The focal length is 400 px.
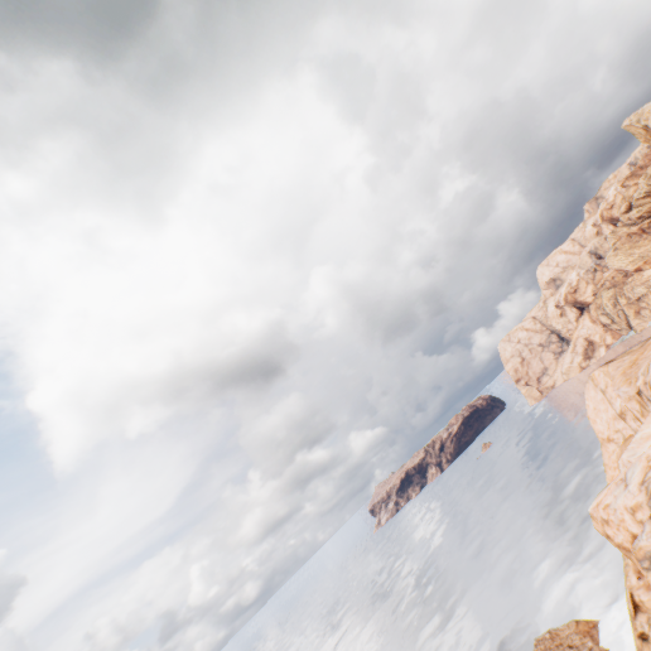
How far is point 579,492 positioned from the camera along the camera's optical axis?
68673 millimetres

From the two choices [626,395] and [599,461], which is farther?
[599,461]

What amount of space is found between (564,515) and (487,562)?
19.0 meters

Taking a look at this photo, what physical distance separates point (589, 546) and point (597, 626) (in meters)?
14.5

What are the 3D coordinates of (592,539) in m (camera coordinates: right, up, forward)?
(38.07, -30.16, 54.66)

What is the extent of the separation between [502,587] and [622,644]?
2953cm

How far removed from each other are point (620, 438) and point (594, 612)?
22.1m

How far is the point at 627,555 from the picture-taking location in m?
17.1

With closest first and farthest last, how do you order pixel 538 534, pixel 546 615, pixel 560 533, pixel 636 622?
1. pixel 636 622
2. pixel 546 615
3. pixel 560 533
4. pixel 538 534

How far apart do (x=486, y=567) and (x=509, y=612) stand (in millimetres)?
18842

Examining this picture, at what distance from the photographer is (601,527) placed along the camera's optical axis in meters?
18.6

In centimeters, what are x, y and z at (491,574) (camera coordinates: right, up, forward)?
(3032, -4463, 7106)

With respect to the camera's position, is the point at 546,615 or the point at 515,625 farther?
the point at 515,625

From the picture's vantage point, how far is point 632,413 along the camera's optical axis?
104 ft

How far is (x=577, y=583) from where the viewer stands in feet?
164

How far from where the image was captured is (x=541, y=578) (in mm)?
57248

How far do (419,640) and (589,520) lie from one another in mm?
38737

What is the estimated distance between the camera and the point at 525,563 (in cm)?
6449

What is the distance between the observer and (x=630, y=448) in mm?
24039

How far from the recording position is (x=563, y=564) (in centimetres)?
5565

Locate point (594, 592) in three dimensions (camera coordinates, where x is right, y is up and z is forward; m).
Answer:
(32.29, -31.62, 46.02)

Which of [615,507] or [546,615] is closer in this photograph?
[615,507]

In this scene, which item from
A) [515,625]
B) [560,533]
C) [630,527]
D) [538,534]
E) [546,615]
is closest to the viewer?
[630,527]
